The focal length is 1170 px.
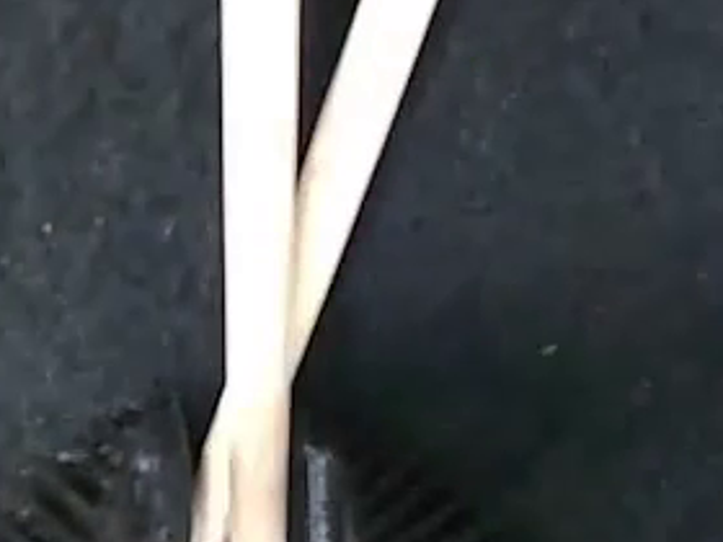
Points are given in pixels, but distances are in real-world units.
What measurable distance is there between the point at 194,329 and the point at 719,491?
0.189 feet

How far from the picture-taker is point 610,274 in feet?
0.377

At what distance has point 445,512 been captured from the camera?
4.30 inches

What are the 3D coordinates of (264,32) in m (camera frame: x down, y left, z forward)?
(-0.021, 0.009, 0.103)

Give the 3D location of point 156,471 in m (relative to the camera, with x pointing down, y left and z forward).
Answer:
(0.020, 0.021, 0.116)

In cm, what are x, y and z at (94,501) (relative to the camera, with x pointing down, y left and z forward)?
(2.2, 2.5, 10.8)

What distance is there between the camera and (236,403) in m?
0.119

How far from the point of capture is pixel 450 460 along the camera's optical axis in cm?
12.4

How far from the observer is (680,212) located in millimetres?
112

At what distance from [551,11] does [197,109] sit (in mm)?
33

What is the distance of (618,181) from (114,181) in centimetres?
4.7

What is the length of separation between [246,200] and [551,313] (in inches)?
1.27

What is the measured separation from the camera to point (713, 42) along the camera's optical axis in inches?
4.15

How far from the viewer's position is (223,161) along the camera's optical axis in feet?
0.355

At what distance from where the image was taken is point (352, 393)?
0.394 feet

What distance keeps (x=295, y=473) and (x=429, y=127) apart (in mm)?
39

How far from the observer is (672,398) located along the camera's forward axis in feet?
0.399

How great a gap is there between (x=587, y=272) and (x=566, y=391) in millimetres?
13
